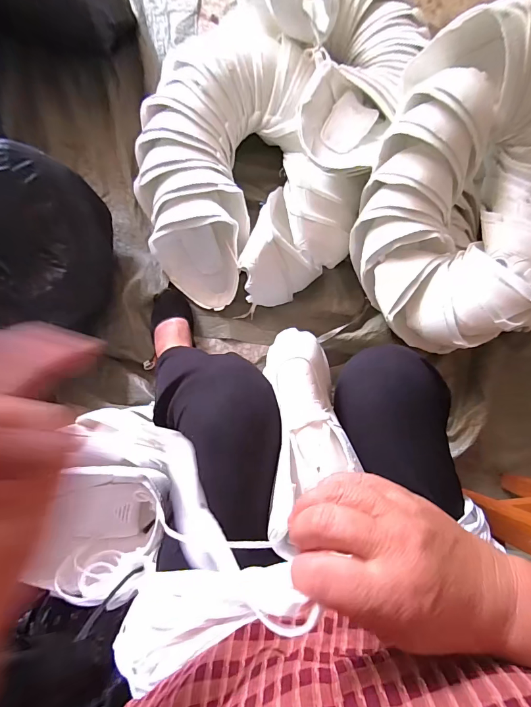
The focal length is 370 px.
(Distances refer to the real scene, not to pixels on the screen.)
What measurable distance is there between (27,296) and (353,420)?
0.612 meters

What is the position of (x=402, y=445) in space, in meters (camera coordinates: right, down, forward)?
(0.143, 0.097, 0.361)

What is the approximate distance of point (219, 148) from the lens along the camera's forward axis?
0.812m

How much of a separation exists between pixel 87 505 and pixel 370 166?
0.743 meters

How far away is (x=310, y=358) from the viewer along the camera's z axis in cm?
37.5

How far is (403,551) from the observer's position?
6.81 inches

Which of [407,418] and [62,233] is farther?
[62,233]

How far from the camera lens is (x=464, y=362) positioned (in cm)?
80.5

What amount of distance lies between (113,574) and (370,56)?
1.066m

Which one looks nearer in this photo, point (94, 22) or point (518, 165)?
point (518, 165)

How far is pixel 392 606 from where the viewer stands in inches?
6.33

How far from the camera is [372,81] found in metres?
0.759

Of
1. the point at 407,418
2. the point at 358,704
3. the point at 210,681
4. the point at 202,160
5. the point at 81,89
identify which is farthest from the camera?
the point at 81,89

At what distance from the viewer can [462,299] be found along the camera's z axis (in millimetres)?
643

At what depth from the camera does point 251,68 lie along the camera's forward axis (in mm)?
798

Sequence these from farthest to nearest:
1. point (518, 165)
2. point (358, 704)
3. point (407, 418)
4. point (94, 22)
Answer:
point (94, 22), point (518, 165), point (407, 418), point (358, 704)

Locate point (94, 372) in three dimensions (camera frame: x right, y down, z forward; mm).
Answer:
(-366, 51, 848)

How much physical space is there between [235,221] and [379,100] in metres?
0.356

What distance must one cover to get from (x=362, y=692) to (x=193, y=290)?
803mm

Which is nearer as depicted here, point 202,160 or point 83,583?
point 83,583

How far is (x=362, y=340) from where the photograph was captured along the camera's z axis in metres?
0.789

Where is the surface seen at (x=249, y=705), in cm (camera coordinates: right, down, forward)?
(-0.9, 20.5, 19.3)

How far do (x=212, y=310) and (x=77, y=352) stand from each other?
26.75 inches
